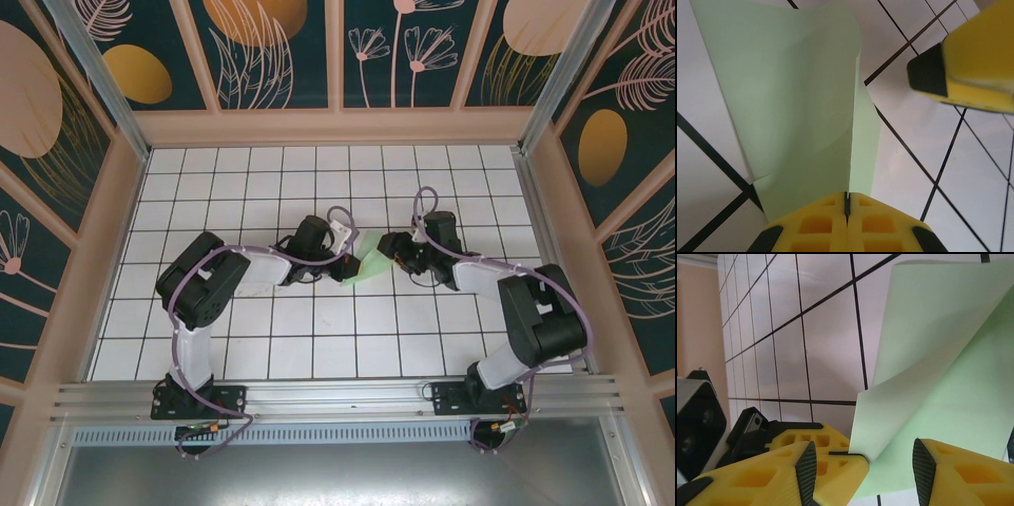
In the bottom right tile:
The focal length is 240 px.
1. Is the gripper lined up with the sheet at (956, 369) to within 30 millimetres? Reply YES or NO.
NO
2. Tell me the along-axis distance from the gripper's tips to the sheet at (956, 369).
46 millimetres forward.
